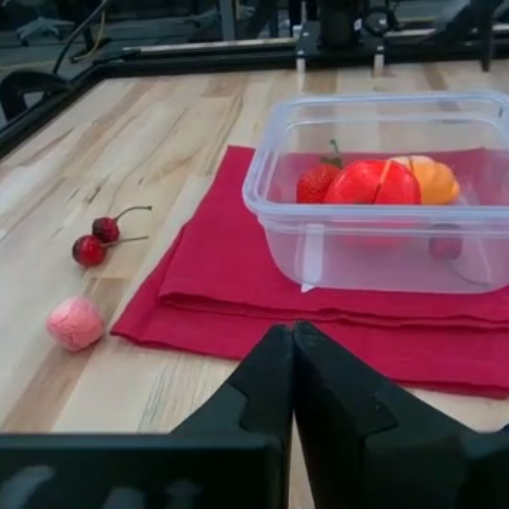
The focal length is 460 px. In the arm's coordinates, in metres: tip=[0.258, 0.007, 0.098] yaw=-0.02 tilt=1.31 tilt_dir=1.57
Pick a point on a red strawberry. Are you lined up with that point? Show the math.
Red strawberry: at (316, 185)
Where the gripper would land, going straight down: below the image
Offset right in the image ≈ 0.036 m
Offset up in the image ≈ 0.234 m
Image right, in the arm's axes = (cos(yaw), sin(yaw)) = (cos(-0.02), sin(-0.02)) = (1.000, -0.020)
Image up, in the arm's axes = (-sin(yaw), cos(yaw)) = (0.020, 1.000)
Move = offset right × image right + offset up × image up = 0.036 × (1.000, -0.020) + 0.234 × (0.020, 1.000) = (0.041, 0.233) m
Goal = tip + move = (0.258, 0.007) + (0.041, 0.233) = (0.299, 0.240) m
Length of the move = √(0.041² + 0.233²) = 0.237 m
Lined up (within 0.02 m)? 0.237 ≥ 0.02, so no
